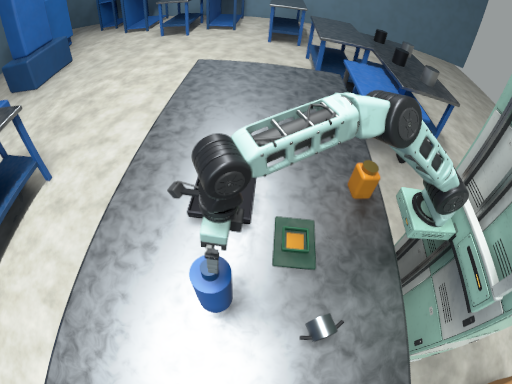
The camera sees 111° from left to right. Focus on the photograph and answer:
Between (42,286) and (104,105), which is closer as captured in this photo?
(42,286)

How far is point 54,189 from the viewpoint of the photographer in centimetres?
196.4

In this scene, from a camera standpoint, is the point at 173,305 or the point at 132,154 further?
the point at 132,154

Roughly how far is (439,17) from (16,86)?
10.33 m

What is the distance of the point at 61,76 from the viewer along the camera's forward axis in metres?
3.57

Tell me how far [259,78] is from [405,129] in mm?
1376

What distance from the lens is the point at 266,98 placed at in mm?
1448

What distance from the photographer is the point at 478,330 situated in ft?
1.74

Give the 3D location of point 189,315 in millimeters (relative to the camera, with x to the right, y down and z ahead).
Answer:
(-188, 349, 678)

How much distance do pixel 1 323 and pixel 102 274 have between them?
1599 millimetres

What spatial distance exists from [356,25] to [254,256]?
7.58m

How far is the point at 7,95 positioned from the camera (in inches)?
128.79

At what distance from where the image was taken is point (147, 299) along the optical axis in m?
0.69

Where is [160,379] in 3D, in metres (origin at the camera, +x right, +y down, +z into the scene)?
(-0.253, 0.496, 0.547)

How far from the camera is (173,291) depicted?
0.72 meters

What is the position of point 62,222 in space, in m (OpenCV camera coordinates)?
(-1.582, 0.249, 1.758)

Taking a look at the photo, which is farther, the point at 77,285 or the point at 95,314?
the point at 77,285

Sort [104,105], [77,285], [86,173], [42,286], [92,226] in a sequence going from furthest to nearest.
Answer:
[104,105]
[86,173]
[92,226]
[42,286]
[77,285]

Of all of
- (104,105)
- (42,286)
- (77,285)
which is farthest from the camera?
(104,105)

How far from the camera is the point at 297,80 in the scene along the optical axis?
164.4cm

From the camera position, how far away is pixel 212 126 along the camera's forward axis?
1.24m

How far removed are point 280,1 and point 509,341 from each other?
20.088 feet

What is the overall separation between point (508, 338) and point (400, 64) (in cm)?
304.3
